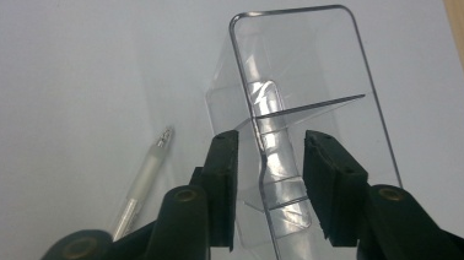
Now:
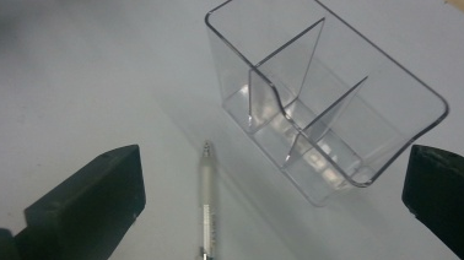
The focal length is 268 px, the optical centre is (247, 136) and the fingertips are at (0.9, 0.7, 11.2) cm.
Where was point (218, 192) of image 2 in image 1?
[154, 189]
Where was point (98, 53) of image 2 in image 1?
out of view
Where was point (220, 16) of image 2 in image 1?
[250, 23]
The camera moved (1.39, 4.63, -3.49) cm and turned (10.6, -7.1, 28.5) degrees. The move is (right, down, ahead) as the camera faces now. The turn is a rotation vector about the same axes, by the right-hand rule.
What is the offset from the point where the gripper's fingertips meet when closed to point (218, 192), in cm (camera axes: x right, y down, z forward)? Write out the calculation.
Same point in image 1: (154, 189)
Lens distortion: small
Corrected for the turn = (154, 189) rotated by (-10.6, 7.1, -28.5) degrees = (233, 271)
Disparity in y = 271 - 192 = 79 px
Pixels from centre = 271 - 136 = 135 px
Depth = (focal length * move down - pixels from centre * move ahead) / disparity = (268 * 4.63 - 135 * (-3.49)) / 79 = (1240.84 - (-471.15)) / 79 = 1711.99 / 79 = 21.7 cm
Right of the camera = (x - centre x) * depth / focal length = (218 - 247) * 21.7 / 268 = -2.3 cm
Down from the camera = (y - centre y) * depth / focal length = (192 - 136) * 21.7 / 268 = 4.5 cm
Offset = (right, down, depth) - fingertips = (-2.3, 4.5, 21.7) - (0.9, 0.7, 11.2) = (-3.2, 3.8, 10.5) cm
Would closing now pinch that exact spot? no
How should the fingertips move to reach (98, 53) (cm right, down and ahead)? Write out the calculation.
Same point in image 1: out of view, so can't triangulate
Estimated depth ~ 27.3 cm
Right of the camera ~ -15.3 cm
Down from the camera ~ -8.6 cm
Offset = (right, down, depth) - fingertips = (-15.3, -8.6, 27.3) - (0.9, 0.7, 11.2) = (-16.2, -9.3, 16.1) cm
Would closing now pinch that exact spot? no
